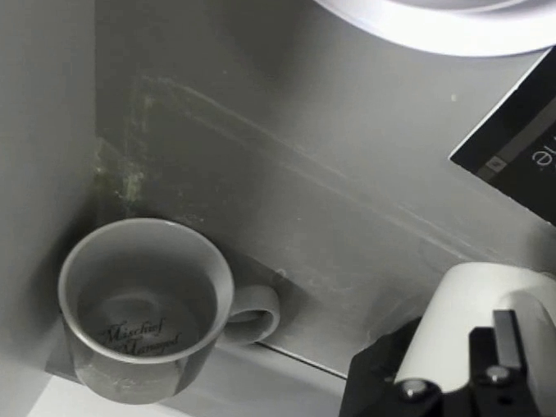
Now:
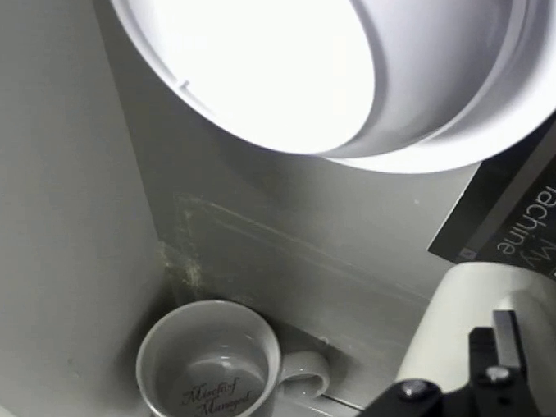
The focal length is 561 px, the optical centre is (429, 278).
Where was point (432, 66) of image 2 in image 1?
out of view
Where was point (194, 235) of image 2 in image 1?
[149, 130]
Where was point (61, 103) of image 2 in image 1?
out of view
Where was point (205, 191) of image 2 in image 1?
[181, 70]
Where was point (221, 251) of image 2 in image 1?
[180, 154]
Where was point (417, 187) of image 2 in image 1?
[460, 79]
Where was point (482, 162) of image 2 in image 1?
[553, 48]
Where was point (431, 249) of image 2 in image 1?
[454, 158]
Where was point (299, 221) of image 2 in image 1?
[298, 116]
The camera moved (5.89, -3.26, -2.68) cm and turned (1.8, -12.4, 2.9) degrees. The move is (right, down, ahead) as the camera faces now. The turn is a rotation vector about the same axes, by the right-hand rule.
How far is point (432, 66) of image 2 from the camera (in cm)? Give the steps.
Same point in image 1: out of view, so can't triangulate
Estimated depth ≈ 13.9 cm
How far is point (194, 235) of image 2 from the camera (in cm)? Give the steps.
Same point in image 1: (149, 130)
Lens distortion: small
Corrected for the turn = (149, 130) rotated by (-1.8, 12.4, -2.9) degrees = (283, 170)
Disparity in x = 283 − 194 = 89 px
Pixels from centre = 283 − 429 = -146 px
Depth = (focal length × move right − pixels from centre × move ahead) / disparity = (561 × 5.89 − (-146) × (-2.68)) / 89 = (3304.29 − 391.28) / 89 = 2913.01 / 89 = 32.7 cm
